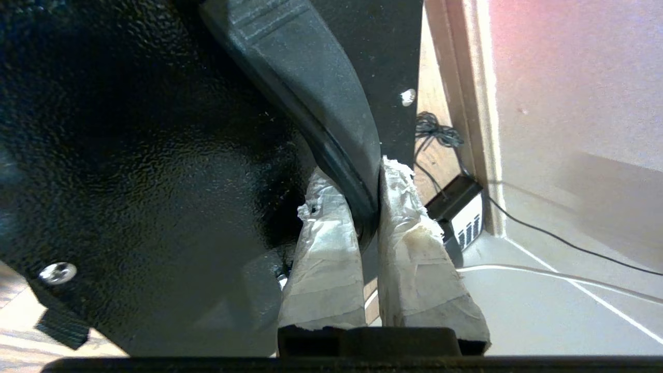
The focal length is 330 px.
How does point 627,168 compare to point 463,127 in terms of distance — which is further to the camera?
point 463,127

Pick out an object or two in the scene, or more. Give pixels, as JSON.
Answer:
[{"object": "case", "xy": [129, 155]}]

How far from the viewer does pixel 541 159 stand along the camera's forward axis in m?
0.46

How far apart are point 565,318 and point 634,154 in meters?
0.44

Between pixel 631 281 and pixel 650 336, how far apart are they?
15.9 cm

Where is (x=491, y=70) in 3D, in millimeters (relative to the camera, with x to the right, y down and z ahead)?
(197, -143, 405)

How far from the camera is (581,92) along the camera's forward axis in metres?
0.34

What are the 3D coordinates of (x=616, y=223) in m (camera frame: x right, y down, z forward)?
(0.386, 0.050, 0.442)

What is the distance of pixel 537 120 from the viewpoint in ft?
1.35

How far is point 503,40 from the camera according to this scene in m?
0.36

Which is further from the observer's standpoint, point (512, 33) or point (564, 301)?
point (564, 301)

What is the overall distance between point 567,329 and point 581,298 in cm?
6.9

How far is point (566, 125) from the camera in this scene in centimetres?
38.4

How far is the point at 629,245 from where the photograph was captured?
45.6 centimetres

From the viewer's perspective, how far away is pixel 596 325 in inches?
24.16

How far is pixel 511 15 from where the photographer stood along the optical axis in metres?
0.33

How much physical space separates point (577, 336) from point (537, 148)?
0.42 meters

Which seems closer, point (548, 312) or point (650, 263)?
point (650, 263)
